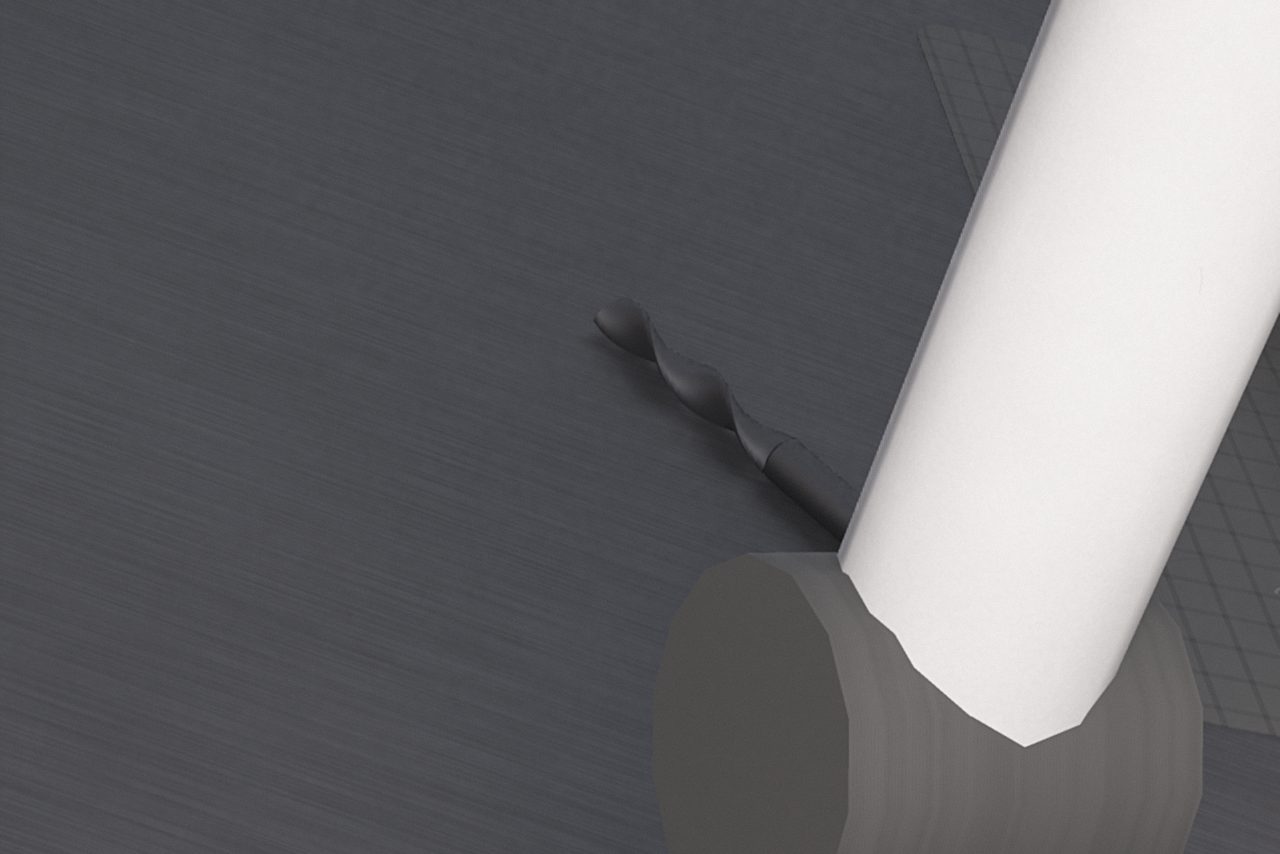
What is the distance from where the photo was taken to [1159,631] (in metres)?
0.42

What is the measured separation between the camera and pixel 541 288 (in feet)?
2.40

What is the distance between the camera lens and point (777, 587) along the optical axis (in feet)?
1.32

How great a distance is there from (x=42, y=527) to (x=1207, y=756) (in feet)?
0.83

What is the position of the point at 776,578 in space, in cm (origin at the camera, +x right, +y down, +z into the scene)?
(1.8, 2.0, 40.2)

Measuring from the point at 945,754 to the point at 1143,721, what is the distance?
0.106 feet

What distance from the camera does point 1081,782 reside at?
0.40m

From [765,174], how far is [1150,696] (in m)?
0.42

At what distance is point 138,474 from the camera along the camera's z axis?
2.039 ft

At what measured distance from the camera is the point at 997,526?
0.38 m

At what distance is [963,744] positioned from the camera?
15.53 inches

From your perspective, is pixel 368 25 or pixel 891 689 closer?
pixel 891 689

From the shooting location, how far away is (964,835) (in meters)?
0.40

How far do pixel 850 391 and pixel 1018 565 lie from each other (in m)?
0.35

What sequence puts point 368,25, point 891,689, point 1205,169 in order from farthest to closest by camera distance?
1. point 368,25
2. point 891,689
3. point 1205,169

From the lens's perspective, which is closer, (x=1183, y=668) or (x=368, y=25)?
(x=1183, y=668)

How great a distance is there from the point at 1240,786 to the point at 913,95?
0.29 m

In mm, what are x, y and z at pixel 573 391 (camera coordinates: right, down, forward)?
(-15, -8, 698)

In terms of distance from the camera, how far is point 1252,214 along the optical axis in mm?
360

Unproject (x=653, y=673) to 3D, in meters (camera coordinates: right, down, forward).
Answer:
(0.003, 0.050, 0.621)

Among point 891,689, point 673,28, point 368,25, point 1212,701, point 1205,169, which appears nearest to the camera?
point 1205,169
